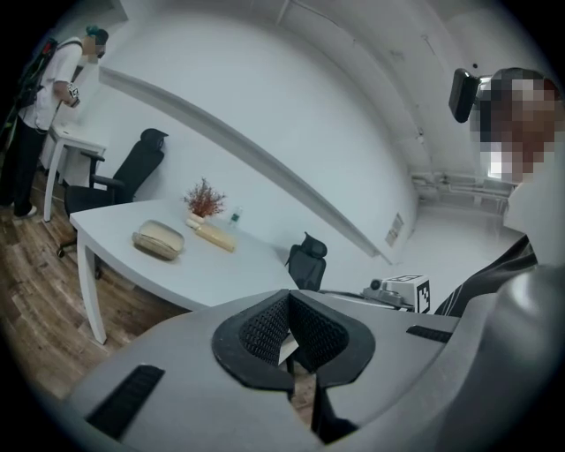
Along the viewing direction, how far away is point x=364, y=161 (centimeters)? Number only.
141.9
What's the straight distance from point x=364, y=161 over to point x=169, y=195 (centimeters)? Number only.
213.1
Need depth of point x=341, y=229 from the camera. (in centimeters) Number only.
170.3
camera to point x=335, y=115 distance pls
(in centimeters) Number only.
115.4
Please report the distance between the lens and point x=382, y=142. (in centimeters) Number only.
147.1
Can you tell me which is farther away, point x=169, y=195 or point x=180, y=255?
point x=169, y=195
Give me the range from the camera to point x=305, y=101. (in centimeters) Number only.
102.3
